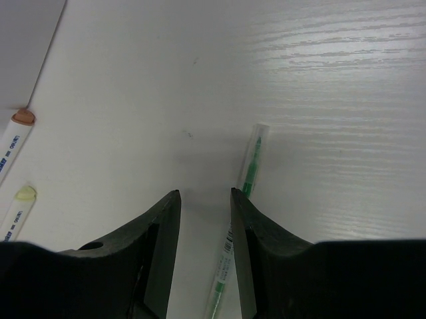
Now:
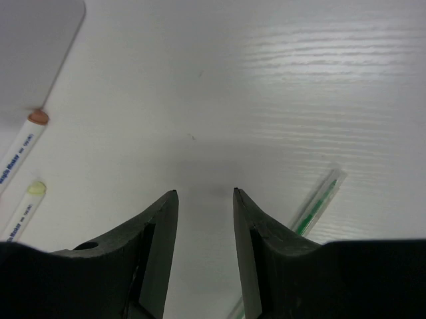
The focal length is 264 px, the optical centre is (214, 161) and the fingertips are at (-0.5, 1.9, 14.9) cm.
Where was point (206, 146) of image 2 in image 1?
[204, 143]
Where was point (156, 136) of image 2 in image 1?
[150, 133]
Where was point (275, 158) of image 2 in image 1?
[284, 155]
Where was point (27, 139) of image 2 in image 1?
[13, 141]
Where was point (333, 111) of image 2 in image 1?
[351, 98]
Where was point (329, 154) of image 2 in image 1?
[348, 149]
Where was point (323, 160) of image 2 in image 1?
[341, 156]
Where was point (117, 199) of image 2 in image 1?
[112, 203]
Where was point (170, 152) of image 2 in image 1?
[166, 150]
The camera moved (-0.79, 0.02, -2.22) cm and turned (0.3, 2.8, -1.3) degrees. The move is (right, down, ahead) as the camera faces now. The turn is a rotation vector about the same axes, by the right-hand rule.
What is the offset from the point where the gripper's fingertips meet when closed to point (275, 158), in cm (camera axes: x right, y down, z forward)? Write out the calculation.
Same point in image 1: (284, 155)
Lens distortion: small
With the camera's turn undone = (284, 155) rotated by (-0.3, -2.8, 1.3) degrees = (270, 158)
Disparity in x = 270 - 275 = -5 px, too small to triangulate
Depth by eye ≈ 17.6 cm
Right of the camera = (x - centre x) · depth / focal length = (275 - 214) · 17.6 / 264 = 4.1 cm
Down from the camera = (y - centre y) · depth / focal length = (158 - 161) · 17.6 / 264 = -0.2 cm
From the fingertips = (right, down, depth) - fingertips = (4.1, -0.2, 17.6) - (-0.5, 1.9, 14.9) = (4.6, -2.1, 2.7) cm
Would closing now pinch that exact spot? no
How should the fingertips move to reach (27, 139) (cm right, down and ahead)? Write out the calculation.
Same point in image 1: (13, 141)
Lens distortion: small
With the camera's turn undone = (13, 141) rotated by (-0.3, -2.8, 1.3) degrees = (-8, 137)
Disparity in x = -8 - 27 = -35 px
Pixels from centre = -8 - 214 = -222 px
Depth = (focal length · move right - pixels from centre · move ahead) / disparity = (264 · (-0.79) - (-222) · (-2.22)) / (-35) = (-208.56 - 492.84) / (-35) = -701.4 / (-35) = 20.0 cm
Right of the camera ≈ -14.3 cm
Down from the camera ≈ -1.7 cm
From the fingertips = (right, down, depth) - fingertips = (-14.3, -1.7, 20.0) - (-0.5, 1.9, 14.9) = (-13.8, -3.6, 5.1) cm
Would closing now pinch that exact spot? no
